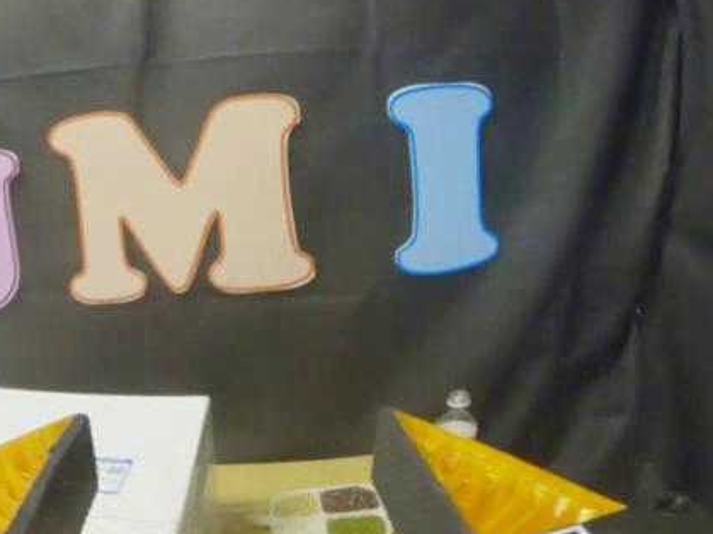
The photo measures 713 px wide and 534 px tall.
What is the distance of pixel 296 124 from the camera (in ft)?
2.293

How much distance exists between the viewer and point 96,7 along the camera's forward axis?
62.7 cm

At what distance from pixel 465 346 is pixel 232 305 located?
0.350m

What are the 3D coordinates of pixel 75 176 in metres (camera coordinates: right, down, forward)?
(-0.390, -0.140, 0.670)

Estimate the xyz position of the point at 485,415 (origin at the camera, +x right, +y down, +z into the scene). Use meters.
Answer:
(0.216, 0.271, 0.823)

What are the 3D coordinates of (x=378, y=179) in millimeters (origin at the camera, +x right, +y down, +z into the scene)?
(32, -134, 730)

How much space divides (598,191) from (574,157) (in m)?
0.073

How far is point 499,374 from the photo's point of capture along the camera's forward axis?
2.661ft

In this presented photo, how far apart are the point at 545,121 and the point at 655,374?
510mm

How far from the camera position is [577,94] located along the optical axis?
0.737 metres

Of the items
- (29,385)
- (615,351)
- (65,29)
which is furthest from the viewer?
(615,351)

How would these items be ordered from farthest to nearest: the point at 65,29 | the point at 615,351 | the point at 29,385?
1. the point at 615,351
2. the point at 29,385
3. the point at 65,29

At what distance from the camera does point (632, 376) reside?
0.841 m

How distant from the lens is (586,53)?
28.60 inches

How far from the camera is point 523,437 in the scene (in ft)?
2.773

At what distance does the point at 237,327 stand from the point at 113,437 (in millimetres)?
305

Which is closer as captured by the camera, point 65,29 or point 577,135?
point 65,29

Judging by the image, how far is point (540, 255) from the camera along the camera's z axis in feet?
2.544

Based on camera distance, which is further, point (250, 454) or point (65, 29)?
point (250, 454)

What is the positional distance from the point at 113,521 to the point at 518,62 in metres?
0.797

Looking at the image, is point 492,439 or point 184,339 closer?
point 184,339

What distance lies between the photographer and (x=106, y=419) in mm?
496

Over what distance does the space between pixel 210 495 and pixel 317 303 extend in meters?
0.336
